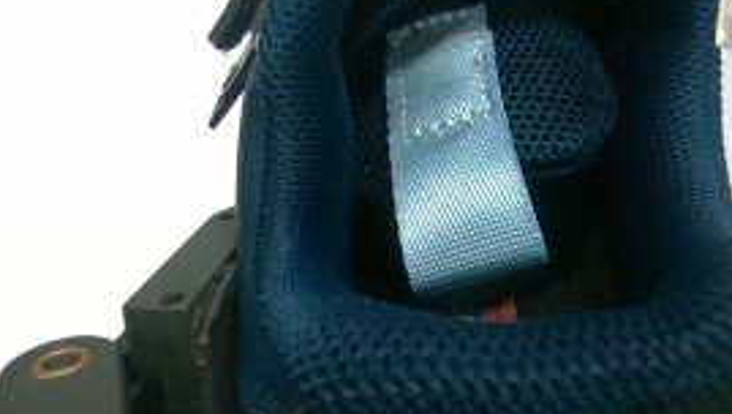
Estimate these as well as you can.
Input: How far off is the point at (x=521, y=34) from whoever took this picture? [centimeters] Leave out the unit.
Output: 7.9
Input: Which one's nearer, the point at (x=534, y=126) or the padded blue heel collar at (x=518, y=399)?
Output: padded blue heel collar at (x=518, y=399)
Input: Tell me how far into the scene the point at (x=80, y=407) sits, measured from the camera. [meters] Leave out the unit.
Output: 0.068
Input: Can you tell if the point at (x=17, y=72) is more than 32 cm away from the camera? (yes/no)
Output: No.
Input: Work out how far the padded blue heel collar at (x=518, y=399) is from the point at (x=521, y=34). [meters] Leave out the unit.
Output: 0.049
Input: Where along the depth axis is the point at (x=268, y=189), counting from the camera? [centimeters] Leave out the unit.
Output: 7.3
